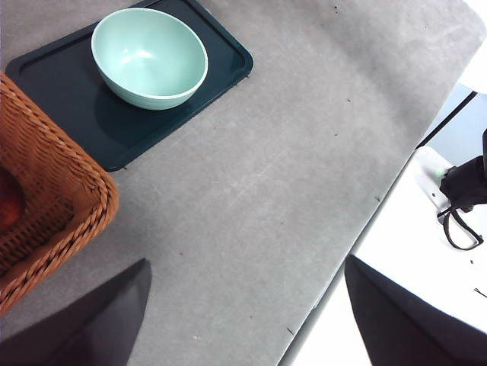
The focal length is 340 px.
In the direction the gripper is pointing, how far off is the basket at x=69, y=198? 19.4 centimeters forward.
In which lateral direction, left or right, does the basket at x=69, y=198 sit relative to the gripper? Left, judging by the image.
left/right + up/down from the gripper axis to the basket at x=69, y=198 In the tool frame, pointing the fingers straight at the basket at x=69, y=198 calls for a shift of 16.9 centimeters left and 5.6 centimeters down.
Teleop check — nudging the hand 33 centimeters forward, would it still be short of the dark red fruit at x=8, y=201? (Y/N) N.
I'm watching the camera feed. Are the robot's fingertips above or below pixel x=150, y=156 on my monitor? In the image, the robot's fingertips are below pixel x=150, y=156.
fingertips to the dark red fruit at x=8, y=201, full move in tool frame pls In the end effector's own frame, reaching the dark red fruit at x=8, y=201 takes a move of 19.0 centimeters left, 3.8 centimeters down and 14.6 centimeters forward.
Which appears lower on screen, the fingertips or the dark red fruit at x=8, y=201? The fingertips are lower in the photo.
